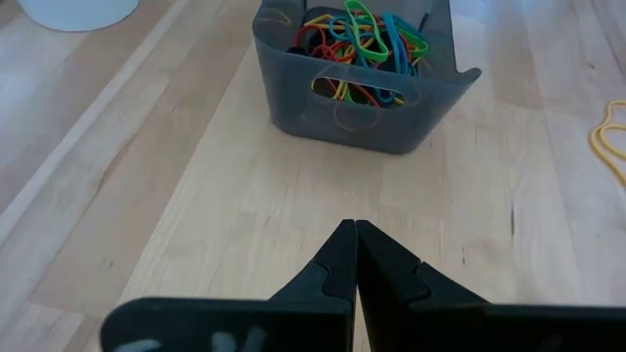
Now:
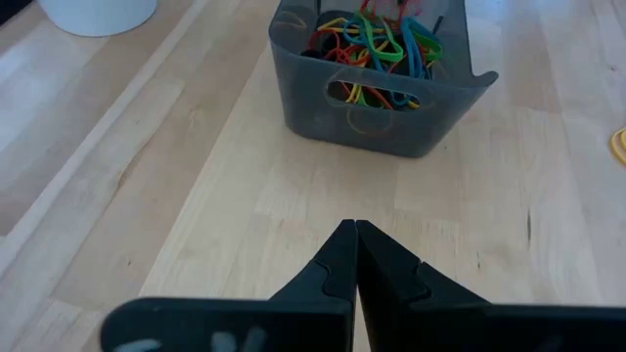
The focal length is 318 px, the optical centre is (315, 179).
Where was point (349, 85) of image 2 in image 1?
[335, 82]
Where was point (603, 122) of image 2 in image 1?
[584, 119]
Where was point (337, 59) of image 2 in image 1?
[323, 55]
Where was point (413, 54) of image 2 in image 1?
[398, 50]
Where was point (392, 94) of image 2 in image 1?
[378, 91]
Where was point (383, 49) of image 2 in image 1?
[369, 46]
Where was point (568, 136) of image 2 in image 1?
[550, 133]
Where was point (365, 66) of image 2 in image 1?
[351, 62]
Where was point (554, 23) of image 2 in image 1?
[537, 22]
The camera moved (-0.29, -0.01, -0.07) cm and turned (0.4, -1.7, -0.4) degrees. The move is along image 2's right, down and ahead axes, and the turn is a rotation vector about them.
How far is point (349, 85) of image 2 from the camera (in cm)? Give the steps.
Match in image 1: (335, 82)
Lens distortion: small
Corrected for the turn = (335, 82) rotated by (-0.4, 1.7, 0.4) degrees = (345, 84)
Disparity in x = 345 − 349 = -4 px, too small to triangulate
Depth by eye ≈ 20.1 cm
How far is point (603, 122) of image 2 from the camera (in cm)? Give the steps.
Match in image 1: (584, 119)
Lens distortion: small
Corrected for the turn = (584, 119) rotated by (-0.4, 1.7, 0.4) degrees = (601, 122)
Disparity in x = 601 − 603 = -2 px, too small to triangulate
Depth by eye ≈ 28.3 cm
